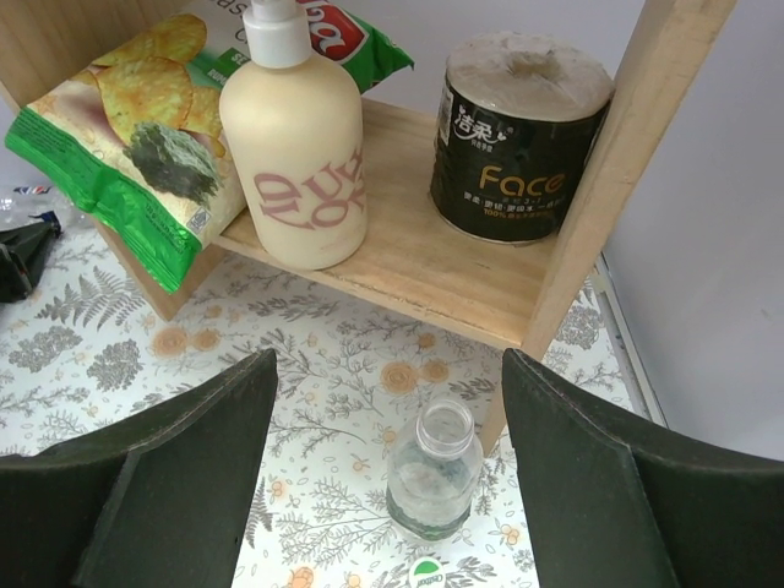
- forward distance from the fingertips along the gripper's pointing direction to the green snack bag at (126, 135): 19.8 centimetres
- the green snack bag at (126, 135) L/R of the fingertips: left
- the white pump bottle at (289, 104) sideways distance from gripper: left 5.0 centimetres
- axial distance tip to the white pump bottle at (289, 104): 14.6 centimetres
